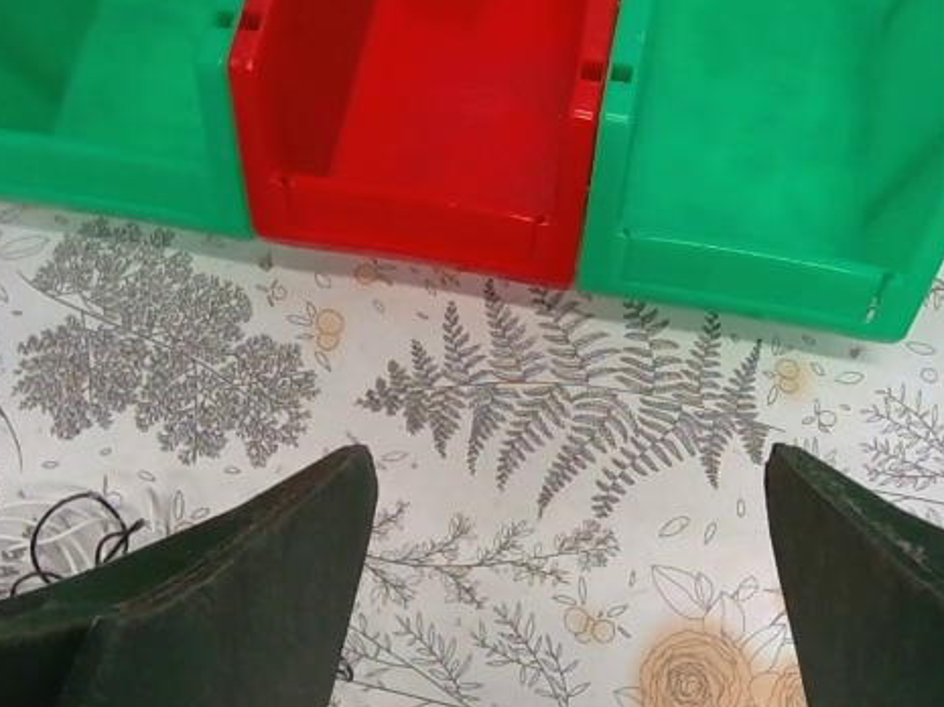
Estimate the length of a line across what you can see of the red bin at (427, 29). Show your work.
Physical size ≈ 12.1 cm
Opposite edges: (243, 20), (606, 78)
Size in pixels = √((606 − 243)² + (78 − 20)²) = 368 px
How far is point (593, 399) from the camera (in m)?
0.31
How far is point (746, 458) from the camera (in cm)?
30.4
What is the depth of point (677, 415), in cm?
30.8
